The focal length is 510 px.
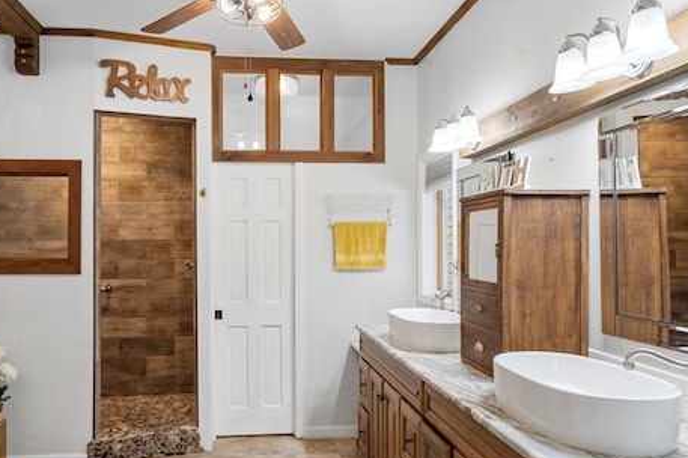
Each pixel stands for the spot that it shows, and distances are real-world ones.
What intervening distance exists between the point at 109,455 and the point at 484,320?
2.54 meters

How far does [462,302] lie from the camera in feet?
7.71

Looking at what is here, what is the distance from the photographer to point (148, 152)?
447 cm

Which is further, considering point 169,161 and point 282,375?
point 169,161

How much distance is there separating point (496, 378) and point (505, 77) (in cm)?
160

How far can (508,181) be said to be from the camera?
2.46 metres

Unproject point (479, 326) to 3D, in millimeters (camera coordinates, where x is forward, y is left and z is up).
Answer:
(2156, -548, -400)

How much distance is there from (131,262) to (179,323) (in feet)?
2.29

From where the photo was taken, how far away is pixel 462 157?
10.2 feet

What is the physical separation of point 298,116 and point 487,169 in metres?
1.64

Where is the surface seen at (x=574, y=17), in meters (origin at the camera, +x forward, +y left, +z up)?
(2.12, -0.88, 0.82)

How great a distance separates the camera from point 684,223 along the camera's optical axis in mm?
1607

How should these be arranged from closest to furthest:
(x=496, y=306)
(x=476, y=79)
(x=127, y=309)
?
1. (x=496, y=306)
2. (x=476, y=79)
3. (x=127, y=309)

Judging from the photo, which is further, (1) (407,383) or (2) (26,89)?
(2) (26,89)

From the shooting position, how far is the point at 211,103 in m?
3.59

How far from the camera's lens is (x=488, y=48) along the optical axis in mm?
2811

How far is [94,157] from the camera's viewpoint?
10.4 ft

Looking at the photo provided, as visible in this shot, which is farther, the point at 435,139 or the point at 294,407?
the point at 294,407

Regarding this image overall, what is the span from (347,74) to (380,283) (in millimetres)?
1587

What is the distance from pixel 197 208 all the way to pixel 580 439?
2.72m

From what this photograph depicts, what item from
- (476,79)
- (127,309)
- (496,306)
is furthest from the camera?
(127,309)

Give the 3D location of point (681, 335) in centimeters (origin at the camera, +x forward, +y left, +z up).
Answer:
(163, -100, -32)

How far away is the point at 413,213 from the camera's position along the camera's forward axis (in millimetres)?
3906
